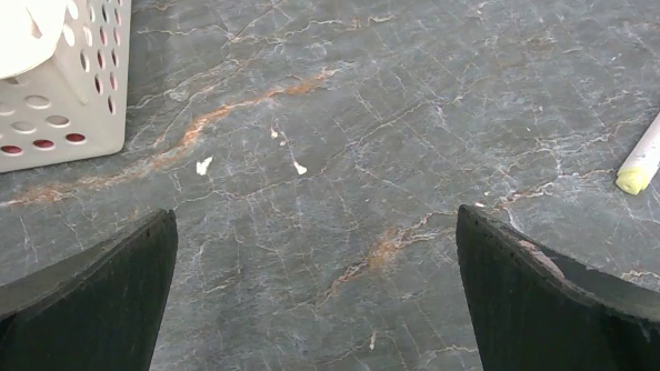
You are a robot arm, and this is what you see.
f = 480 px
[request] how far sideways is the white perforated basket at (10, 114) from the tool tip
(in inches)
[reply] Left 4.9 inches
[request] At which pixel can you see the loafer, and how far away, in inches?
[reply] I don't see the loafer anywhere in the frame.
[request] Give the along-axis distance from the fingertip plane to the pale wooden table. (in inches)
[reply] I'd need a view that shows the pale wooden table, and this one doesn't.
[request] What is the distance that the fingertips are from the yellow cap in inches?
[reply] 6.2 inches
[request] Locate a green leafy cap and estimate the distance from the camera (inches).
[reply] There isn't a green leafy cap in this view.
